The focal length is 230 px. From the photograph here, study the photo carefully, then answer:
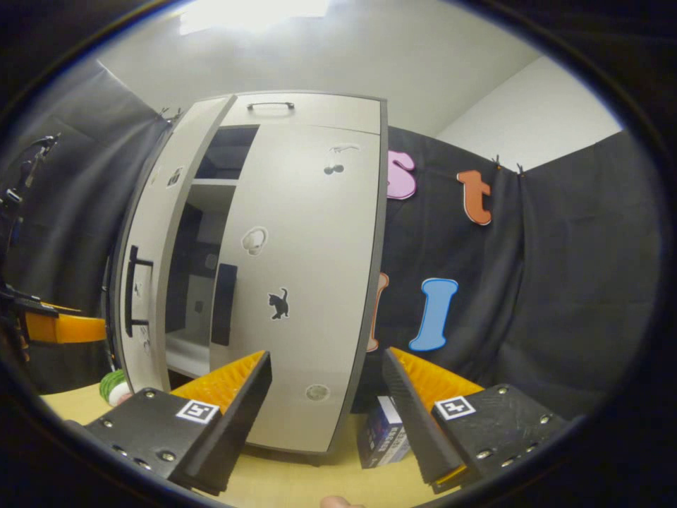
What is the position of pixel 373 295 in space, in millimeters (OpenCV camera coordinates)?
(58, 77, 366)

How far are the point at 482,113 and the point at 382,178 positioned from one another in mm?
1547

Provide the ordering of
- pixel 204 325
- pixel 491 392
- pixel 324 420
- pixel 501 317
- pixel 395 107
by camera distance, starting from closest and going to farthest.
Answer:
pixel 491 392
pixel 324 420
pixel 204 325
pixel 501 317
pixel 395 107

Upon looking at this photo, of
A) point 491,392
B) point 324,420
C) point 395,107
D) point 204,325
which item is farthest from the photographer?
point 395,107

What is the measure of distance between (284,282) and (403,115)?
2.006 metres

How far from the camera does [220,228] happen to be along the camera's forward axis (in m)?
0.675

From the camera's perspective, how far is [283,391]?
332 millimetres

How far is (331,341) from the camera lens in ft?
1.157

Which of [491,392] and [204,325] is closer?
[491,392]

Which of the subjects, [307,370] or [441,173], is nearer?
[307,370]

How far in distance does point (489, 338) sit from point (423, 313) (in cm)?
42.1

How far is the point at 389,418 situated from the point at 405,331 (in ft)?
1.349

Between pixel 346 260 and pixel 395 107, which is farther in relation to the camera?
pixel 395 107

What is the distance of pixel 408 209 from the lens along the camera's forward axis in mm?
812

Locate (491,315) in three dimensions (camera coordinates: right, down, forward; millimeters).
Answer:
(681, 298, 808)

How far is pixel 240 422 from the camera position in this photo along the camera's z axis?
0.069 m

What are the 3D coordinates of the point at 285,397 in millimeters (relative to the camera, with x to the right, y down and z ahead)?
(-92, 299, 330)

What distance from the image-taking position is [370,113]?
0.435 m

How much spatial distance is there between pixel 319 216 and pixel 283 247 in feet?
0.277

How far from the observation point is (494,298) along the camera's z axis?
0.805 metres

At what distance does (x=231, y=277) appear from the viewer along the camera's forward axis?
350 mm

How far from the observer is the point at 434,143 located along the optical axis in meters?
0.845

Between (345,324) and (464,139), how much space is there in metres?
1.772
